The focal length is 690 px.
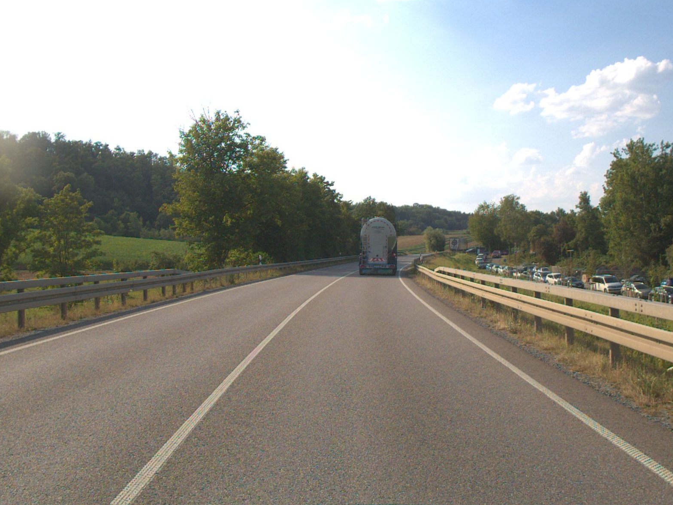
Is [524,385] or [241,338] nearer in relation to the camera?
[524,385]

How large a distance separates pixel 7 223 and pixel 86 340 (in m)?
75.2

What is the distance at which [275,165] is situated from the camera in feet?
213

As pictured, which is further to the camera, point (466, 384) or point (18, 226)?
point (18, 226)

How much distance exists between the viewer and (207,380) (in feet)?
26.3

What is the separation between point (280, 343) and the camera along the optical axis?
447 inches

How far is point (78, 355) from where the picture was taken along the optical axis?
9.95 metres

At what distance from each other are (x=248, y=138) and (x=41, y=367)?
48861mm

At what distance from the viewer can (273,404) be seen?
6.77 metres

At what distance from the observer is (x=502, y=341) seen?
1182 centimetres

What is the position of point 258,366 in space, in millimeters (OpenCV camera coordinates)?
(-1005, 1399, 8963)

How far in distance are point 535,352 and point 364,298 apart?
1185 centimetres

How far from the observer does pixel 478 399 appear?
7.12 meters

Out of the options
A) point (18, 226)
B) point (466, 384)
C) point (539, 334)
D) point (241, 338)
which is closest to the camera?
point (466, 384)

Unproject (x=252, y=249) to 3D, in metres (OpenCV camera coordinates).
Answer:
(-7.46, -0.25, 61.91)

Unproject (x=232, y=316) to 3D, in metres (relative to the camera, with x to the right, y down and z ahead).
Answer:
(-2.39, 1.40, 16.05)

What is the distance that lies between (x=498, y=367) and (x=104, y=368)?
5051 mm

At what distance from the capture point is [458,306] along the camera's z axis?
63.8 feet

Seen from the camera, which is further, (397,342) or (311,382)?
(397,342)

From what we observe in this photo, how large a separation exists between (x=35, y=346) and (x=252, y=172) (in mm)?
48625

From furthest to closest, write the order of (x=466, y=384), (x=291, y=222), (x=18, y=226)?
(x=18, y=226) > (x=291, y=222) > (x=466, y=384)

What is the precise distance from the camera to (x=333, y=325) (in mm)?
14135

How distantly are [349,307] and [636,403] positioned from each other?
11993 mm
